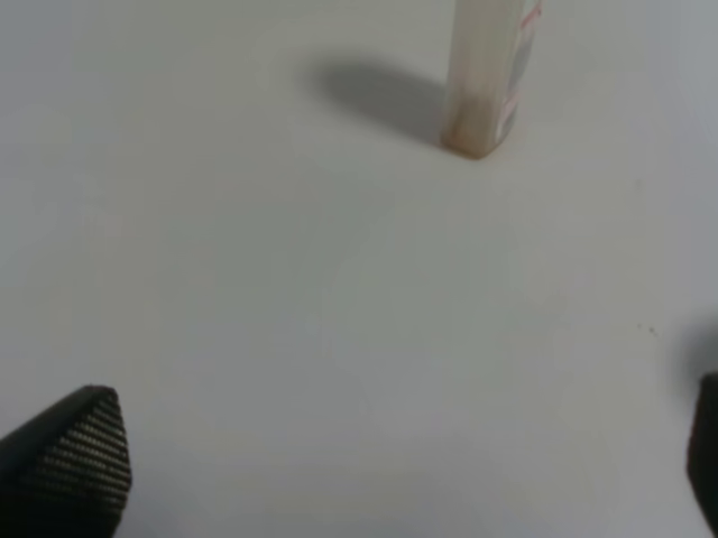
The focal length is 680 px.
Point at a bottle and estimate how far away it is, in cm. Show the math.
Pixel: (491, 44)
Opposite edges: (448, 72), (520, 80)
Size in pixels = sqrt((520 - 448)^2 + (80 - 72)^2) = 72 px
Actual size ≈ 4.7 cm
Depth = focal length * actual size / size in pixels = 680 * 4.7 / 72 = 44.4 cm
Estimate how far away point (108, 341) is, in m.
0.38
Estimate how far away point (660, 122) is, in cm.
49.7
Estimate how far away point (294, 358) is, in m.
0.37
